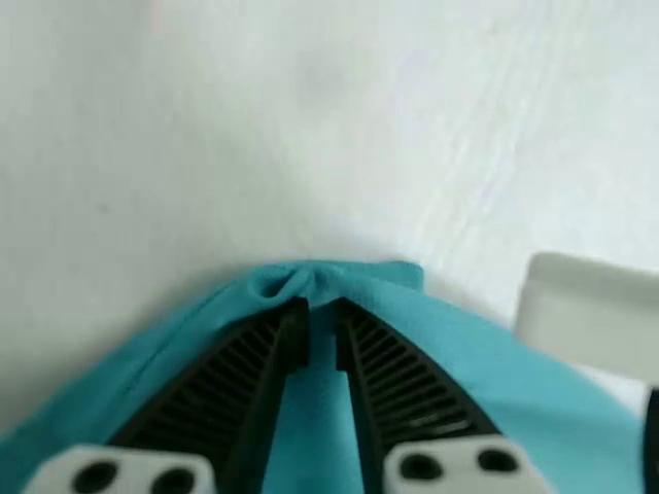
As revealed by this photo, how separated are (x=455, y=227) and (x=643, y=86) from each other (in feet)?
0.24

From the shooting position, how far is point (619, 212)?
0.14 metres

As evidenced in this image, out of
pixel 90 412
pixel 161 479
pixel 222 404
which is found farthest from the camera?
pixel 90 412

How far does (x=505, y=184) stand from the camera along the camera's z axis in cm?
13.9

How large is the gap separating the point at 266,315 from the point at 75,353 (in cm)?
5.7

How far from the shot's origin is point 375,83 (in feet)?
0.45

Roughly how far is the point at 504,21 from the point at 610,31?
0.109ft

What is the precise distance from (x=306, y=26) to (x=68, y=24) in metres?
0.07

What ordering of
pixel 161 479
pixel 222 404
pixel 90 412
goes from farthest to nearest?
pixel 90 412 > pixel 222 404 > pixel 161 479

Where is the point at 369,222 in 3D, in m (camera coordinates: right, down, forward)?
(0.012, -0.007, 0.137)

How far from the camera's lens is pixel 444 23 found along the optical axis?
138 millimetres

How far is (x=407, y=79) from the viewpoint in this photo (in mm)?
137

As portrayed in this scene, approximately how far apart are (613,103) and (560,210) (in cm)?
3.6

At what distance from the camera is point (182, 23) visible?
0.439ft

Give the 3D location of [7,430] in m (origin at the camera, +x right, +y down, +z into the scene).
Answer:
(-0.090, 0.052, 0.130)

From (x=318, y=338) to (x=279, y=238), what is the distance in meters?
0.03

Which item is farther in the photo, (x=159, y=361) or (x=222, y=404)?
(x=159, y=361)

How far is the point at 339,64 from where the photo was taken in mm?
136

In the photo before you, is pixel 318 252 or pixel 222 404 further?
pixel 318 252

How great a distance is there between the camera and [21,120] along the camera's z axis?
0.13m

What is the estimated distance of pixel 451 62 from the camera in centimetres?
13.8

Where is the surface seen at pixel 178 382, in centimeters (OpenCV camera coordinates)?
(-3.1, 2.8, 9.5)

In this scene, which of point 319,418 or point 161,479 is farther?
point 319,418
